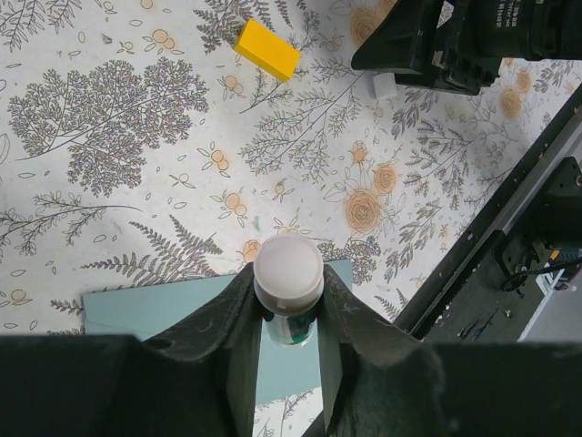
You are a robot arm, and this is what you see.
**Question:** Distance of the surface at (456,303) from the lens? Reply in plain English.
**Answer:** The surface at (456,303) sits 0.424 m from the camera.

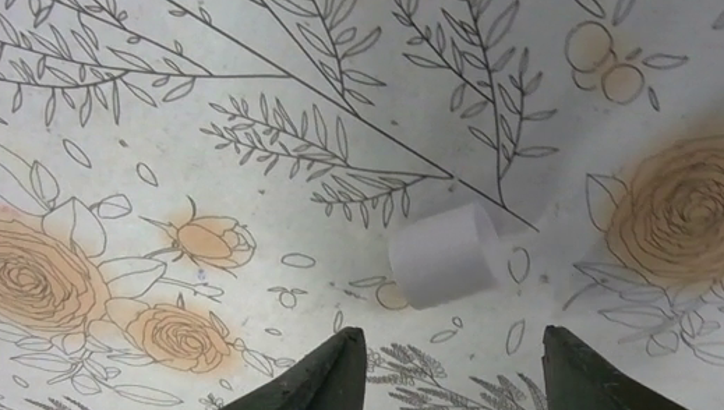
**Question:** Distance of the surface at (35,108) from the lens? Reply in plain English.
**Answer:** The surface at (35,108) sits 0.144 m from the camera.

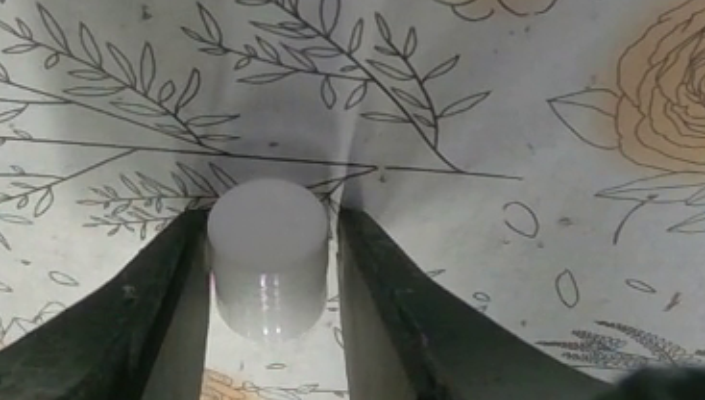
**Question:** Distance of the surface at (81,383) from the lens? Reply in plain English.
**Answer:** The surface at (81,383) sits 0.073 m from the camera.

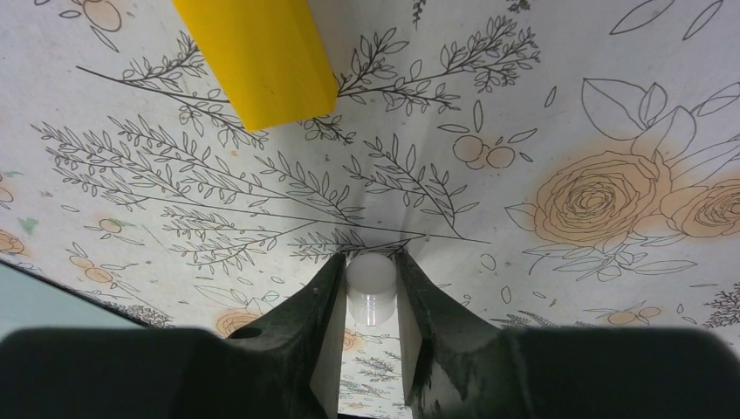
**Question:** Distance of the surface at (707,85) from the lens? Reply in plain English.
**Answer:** The surface at (707,85) sits 0.094 m from the camera.

